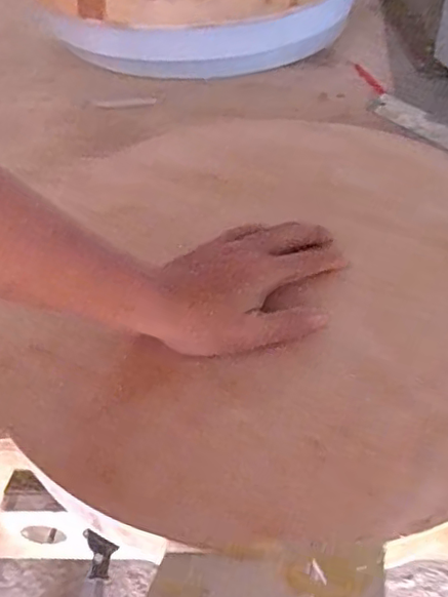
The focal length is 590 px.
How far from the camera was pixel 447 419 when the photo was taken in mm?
397

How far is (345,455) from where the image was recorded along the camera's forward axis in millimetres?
389

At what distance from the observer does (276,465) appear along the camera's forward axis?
0.388 m

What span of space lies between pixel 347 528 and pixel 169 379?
0.533 ft

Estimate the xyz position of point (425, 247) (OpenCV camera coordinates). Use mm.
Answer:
(184, -46, 531)

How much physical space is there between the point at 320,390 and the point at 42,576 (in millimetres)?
959

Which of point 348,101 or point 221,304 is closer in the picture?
point 221,304

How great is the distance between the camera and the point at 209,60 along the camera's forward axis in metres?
0.802

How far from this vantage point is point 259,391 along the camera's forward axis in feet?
1.401

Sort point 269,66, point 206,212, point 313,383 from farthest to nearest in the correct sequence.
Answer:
point 269,66, point 206,212, point 313,383

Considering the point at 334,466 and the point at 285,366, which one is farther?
the point at 285,366

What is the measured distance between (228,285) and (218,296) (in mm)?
12

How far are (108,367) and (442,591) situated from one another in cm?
91.1

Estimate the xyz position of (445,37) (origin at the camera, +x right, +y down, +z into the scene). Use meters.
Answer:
(0.521, -0.612, 1.385)

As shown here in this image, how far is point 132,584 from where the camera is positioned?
112.4 centimetres

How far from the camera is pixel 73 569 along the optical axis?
1151mm

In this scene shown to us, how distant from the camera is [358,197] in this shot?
58.2 cm

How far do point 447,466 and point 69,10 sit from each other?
72.3 centimetres

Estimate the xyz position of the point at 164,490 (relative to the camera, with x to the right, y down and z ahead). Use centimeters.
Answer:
(-3.7, 12.3, 37.8)

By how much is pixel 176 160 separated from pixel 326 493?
1.323 ft

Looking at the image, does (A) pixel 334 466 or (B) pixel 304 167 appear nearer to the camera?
(A) pixel 334 466

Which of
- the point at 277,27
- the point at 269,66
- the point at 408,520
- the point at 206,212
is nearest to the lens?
the point at 408,520

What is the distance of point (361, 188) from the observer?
1.949ft
